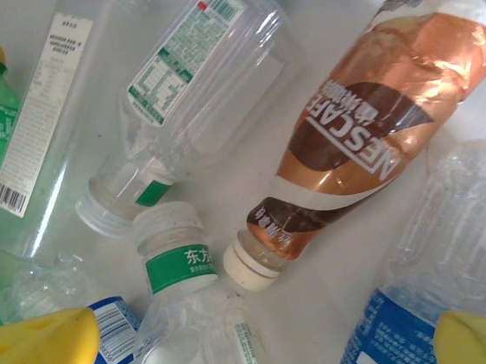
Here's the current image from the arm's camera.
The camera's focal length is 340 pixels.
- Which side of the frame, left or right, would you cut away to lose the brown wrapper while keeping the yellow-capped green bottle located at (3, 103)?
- right
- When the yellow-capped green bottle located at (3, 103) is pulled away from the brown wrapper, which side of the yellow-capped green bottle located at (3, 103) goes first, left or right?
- left
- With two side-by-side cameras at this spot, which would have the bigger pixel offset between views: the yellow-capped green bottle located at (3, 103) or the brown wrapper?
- the brown wrapper
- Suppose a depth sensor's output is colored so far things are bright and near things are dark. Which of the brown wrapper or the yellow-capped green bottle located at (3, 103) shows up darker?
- the brown wrapper
